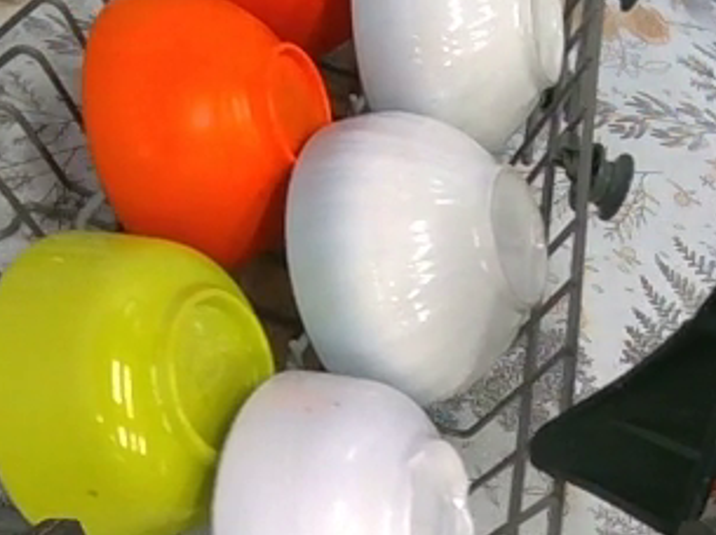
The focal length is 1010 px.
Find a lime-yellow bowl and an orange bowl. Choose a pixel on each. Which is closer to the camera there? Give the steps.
Lime-yellow bowl: at (123, 355), depth ~ 29.3 cm
Orange bowl: at (207, 95), depth ~ 34.9 cm
Compare the depths: 29.3 < 34.9
Closer to the camera: lime-yellow bowl
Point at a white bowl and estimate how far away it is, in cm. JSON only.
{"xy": [336, 508], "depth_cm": 29.9}
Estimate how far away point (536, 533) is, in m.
0.434
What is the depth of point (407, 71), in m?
0.398
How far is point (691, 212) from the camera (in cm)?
54.4
